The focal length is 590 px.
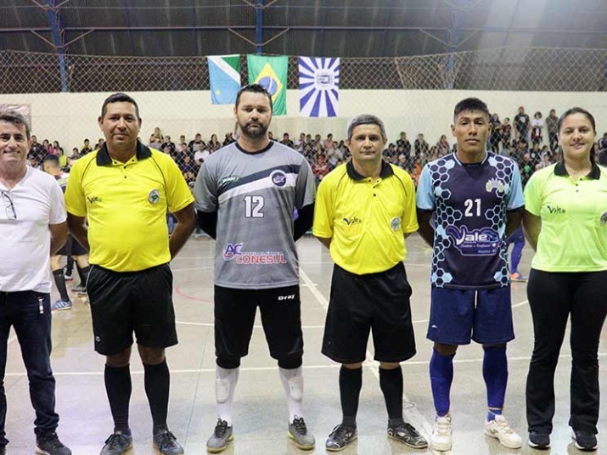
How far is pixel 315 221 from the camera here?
3.64 m

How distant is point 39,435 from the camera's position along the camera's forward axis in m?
3.48

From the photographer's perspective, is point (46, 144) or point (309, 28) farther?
point (309, 28)

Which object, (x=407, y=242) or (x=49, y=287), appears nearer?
(x=49, y=287)

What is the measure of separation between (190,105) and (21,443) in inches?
592

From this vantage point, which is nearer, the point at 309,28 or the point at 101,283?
the point at 101,283

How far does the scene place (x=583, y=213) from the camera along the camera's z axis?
3.45m

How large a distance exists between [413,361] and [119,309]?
287cm

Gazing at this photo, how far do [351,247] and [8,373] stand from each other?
3288mm

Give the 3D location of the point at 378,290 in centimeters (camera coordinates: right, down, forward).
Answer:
(43, 37, 347)

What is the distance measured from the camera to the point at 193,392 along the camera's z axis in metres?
4.49

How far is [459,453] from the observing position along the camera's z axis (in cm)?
349

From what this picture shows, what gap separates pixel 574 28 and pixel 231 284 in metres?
21.0

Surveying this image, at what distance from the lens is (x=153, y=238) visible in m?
3.40

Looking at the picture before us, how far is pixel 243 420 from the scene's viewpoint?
397 cm

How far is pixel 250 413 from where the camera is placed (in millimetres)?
4083

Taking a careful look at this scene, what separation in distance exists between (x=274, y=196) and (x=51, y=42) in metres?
19.8

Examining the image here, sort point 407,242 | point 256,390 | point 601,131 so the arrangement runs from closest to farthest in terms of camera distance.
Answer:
point 256,390, point 407,242, point 601,131

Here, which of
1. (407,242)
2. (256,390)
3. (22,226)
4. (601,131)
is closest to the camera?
(22,226)

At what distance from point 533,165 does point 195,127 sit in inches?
384

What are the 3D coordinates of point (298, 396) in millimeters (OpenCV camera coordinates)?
(-33, 1052, 3680)

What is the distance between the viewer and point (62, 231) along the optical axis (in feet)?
11.8

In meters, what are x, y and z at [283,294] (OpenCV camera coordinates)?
(-0.12, 0.40, 3.50)
